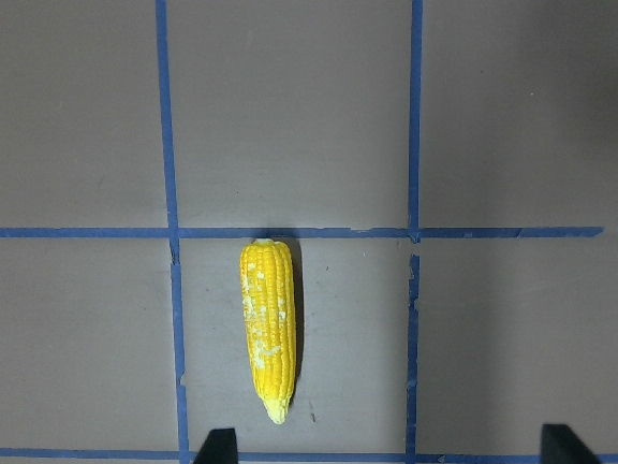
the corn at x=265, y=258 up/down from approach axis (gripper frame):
26 millimetres up
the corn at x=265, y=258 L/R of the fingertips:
left
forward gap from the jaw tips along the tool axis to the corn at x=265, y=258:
290 millimetres
